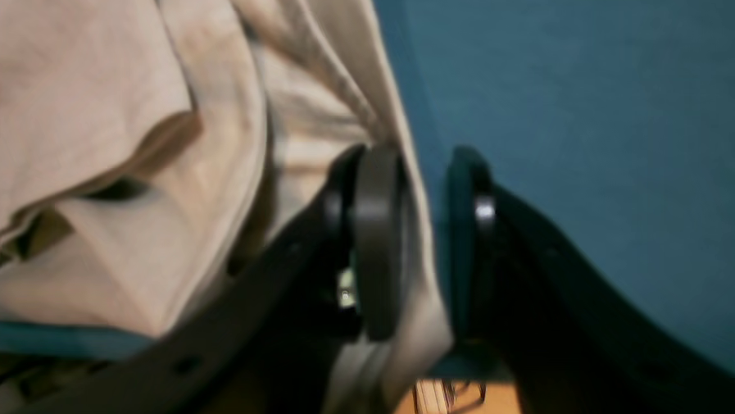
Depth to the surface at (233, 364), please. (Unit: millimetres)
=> 61
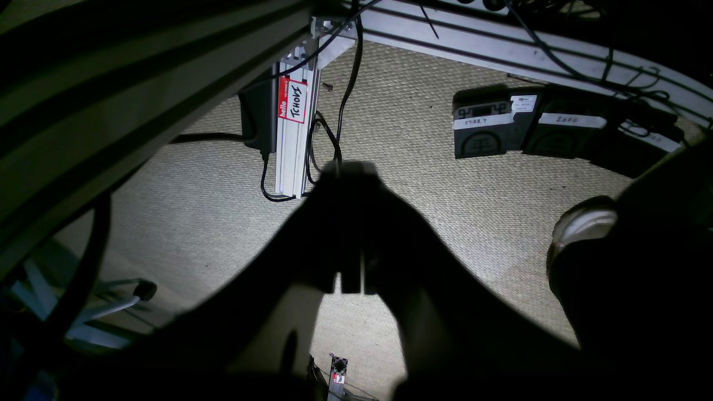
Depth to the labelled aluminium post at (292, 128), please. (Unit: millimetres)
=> 569
